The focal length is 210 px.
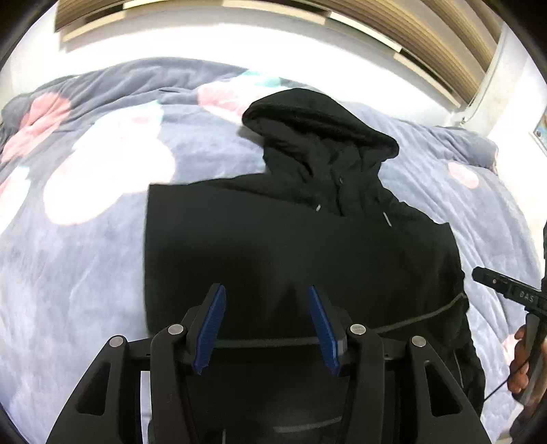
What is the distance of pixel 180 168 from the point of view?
27.0 centimetres

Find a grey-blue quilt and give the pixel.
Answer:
(85, 273)

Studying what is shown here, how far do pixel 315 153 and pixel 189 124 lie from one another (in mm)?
222

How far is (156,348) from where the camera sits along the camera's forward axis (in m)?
0.06

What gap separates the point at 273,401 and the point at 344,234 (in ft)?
0.59

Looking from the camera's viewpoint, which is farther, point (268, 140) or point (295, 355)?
point (268, 140)

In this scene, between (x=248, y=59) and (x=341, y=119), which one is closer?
(x=341, y=119)

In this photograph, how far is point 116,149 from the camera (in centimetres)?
25.7

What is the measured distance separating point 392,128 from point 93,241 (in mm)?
686

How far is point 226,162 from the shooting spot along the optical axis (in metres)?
0.29

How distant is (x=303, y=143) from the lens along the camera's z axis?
0.32 m

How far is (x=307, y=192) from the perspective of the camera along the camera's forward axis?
285 millimetres

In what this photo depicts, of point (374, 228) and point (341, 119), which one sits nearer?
point (374, 228)

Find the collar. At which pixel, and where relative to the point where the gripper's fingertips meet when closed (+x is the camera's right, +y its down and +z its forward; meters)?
(359,191), offset (0.140, -0.104, 0.181)

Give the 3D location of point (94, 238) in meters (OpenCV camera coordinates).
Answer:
(-0.201, 0.004, 0.185)

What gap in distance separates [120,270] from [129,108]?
35.7cm

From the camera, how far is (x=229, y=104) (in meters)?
0.36

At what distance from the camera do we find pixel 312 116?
0.31 m

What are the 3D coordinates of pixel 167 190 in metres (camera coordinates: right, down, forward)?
(-0.118, -0.052, 0.224)
